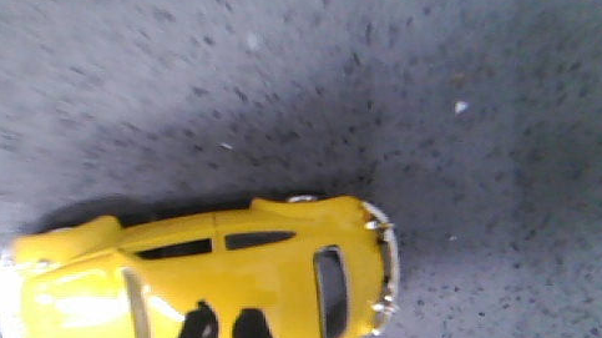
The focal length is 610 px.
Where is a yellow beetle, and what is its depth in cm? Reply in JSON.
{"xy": [109, 288], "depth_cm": 15.5}
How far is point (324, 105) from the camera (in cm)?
18.3
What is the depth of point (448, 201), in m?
0.19
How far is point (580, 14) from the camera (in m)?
0.18
